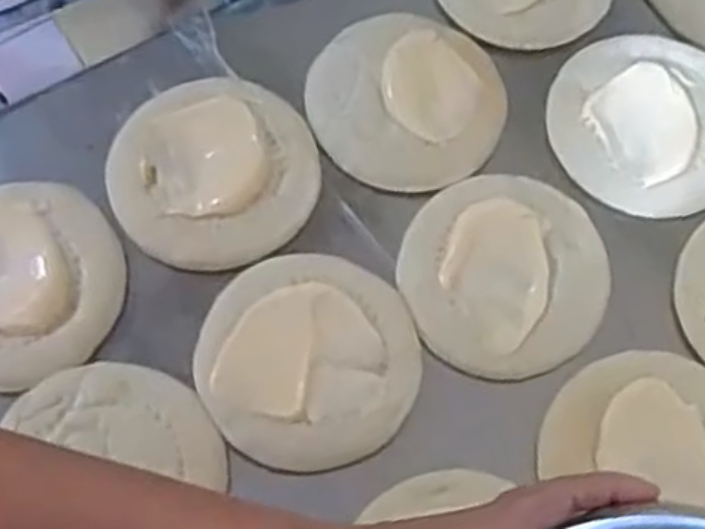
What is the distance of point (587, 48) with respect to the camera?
0.72 meters

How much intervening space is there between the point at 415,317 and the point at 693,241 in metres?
0.21

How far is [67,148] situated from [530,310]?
36.8cm

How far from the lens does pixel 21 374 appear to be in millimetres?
645

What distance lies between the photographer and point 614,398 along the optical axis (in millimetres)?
628

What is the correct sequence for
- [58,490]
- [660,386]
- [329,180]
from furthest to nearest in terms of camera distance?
[329,180] > [660,386] > [58,490]

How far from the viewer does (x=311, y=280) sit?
65.8cm

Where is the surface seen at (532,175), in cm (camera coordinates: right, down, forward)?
(13.5, -6.7, 70.6)

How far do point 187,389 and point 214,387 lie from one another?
0.02m

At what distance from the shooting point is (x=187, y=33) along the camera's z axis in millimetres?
757

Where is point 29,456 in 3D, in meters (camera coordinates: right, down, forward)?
(-0.125, 0.074, 0.374)

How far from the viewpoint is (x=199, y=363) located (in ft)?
2.09

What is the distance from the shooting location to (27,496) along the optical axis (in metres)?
0.36

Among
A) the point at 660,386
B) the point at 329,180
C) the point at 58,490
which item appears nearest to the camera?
the point at 58,490

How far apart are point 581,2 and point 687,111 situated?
0.12m

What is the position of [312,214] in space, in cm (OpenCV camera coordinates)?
(-2.8, -3.6, 68.8)

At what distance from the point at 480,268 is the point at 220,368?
18.9 cm

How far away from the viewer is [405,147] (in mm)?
691

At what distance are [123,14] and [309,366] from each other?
23.20 inches

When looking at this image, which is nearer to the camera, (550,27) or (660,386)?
(660,386)

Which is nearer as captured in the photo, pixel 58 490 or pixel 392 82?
pixel 58 490

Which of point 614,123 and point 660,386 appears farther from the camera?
point 614,123

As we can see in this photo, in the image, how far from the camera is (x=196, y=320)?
0.66 meters
